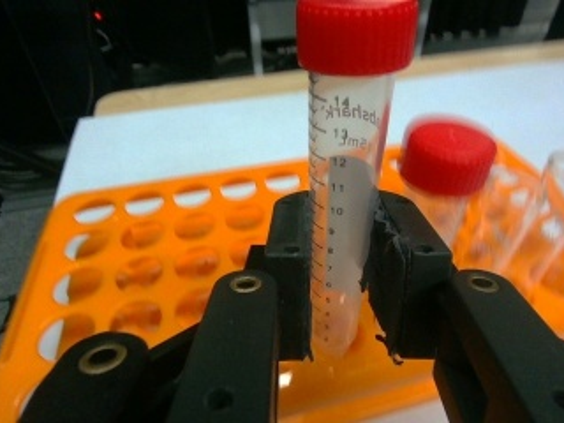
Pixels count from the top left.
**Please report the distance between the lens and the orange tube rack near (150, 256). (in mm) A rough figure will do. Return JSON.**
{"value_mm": 163}

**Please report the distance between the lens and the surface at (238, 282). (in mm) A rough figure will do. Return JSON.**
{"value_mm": 73}

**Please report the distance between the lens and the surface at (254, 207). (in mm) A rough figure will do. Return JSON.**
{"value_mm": 183}

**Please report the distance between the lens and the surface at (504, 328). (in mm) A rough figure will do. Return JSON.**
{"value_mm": 58}

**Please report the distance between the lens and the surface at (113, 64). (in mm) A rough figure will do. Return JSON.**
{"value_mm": 1545}

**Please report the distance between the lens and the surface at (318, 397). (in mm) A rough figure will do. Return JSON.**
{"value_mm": 119}

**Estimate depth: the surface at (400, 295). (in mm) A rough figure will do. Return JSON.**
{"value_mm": 75}

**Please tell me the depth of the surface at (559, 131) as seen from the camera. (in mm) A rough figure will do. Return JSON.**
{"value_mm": 314}

